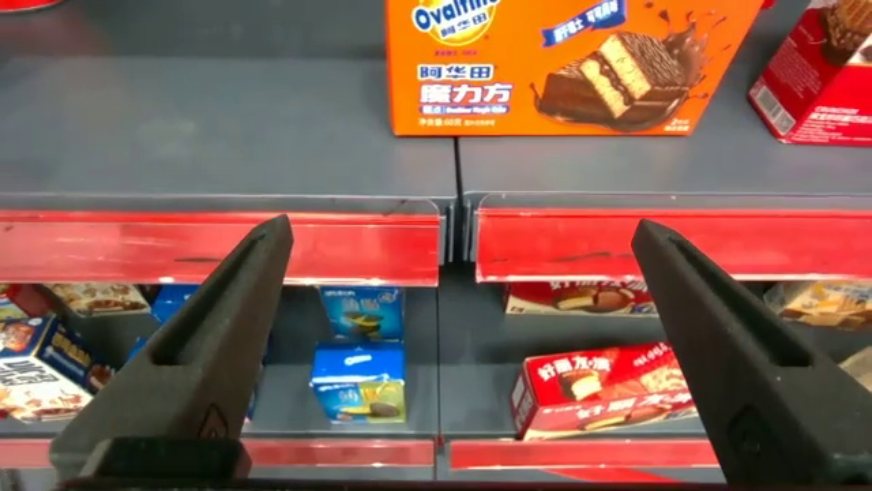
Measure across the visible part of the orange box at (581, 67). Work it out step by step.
Real span ≈ 17.6 cm
Endpoints: (390, 67), (726, 67)
Span in the image = 726 − 390 = 336 px
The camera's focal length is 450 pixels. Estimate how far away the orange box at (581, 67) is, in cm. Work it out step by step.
Distance from the camera = focal length × real span ÷ span in the image = 450 × 17.6 ÷ 336 = 23.6 cm
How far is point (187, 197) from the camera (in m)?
0.233
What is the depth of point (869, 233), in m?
0.233
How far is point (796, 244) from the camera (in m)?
0.237
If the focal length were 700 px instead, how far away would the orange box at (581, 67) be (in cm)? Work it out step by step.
Distance from the camera = focal length × real span ÷ span in the image = 700 × 17.6 ÷ 336 = 36.7 cm
